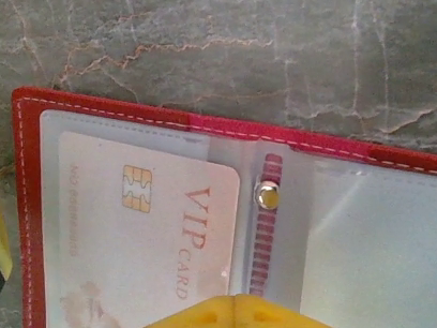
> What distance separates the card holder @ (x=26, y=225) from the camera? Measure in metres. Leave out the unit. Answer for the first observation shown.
0.137
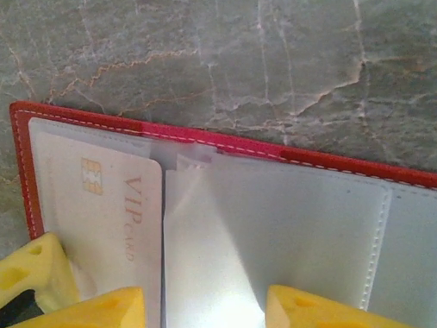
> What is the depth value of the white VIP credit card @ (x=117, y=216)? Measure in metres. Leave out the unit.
0.113
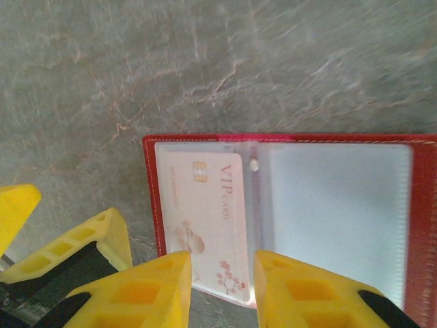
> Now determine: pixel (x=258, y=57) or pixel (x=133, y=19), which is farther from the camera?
pixel (x=133, y=19)
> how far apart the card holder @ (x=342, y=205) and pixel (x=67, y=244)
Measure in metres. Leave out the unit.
0.128
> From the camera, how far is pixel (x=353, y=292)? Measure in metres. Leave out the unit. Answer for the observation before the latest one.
0.088
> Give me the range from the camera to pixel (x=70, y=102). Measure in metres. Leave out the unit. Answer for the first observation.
0.119
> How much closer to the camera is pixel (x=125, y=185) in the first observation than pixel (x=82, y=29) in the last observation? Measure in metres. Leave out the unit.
0.079
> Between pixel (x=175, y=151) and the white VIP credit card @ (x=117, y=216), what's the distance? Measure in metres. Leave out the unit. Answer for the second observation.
0.033
